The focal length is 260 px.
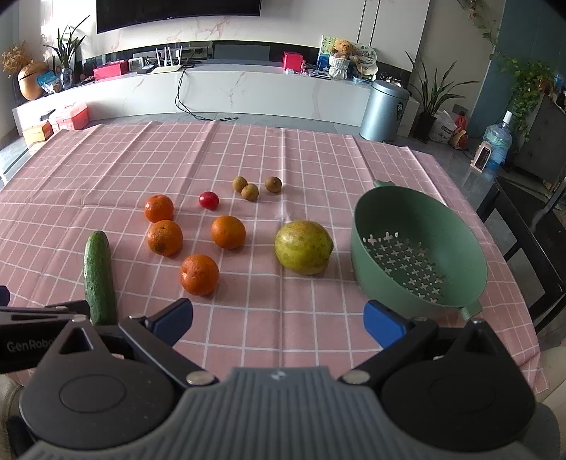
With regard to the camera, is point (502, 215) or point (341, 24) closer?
point (502, 215)

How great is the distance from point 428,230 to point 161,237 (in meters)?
0.386

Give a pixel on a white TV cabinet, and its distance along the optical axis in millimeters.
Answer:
(248, 85), 1523 millimeters

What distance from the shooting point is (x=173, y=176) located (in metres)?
0.446

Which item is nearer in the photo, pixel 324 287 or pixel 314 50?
pixel 324 287

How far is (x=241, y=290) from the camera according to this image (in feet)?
1.017

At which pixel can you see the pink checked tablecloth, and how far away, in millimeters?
[105, 170], 449 millimeters

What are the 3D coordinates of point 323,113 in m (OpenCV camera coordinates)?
(0.306, -0.866, 1.685)

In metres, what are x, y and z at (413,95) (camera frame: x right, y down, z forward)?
(1.080, -1.143, 1.707)

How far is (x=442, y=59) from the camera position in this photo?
1480 mm

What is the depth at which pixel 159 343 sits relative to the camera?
6.9 centimetres

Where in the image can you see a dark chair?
[530, 226]

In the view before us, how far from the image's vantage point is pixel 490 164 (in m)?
1.745

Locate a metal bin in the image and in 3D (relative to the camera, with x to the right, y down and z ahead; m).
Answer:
(384,109), at (0.650, -0.795, 1.411)

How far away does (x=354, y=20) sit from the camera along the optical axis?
1350mm

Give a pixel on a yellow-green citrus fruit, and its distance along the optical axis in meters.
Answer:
(303, 246), 0.295 meters

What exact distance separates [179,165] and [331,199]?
0.292 meters

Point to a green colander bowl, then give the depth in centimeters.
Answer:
(389, 212), 37.2 centimeters

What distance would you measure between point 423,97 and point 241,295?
2141mm

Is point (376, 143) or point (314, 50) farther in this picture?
point (314, 50)

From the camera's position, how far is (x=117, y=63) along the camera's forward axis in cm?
139.3

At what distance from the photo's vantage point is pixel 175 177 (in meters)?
0.447

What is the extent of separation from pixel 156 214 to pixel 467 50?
8.356ft
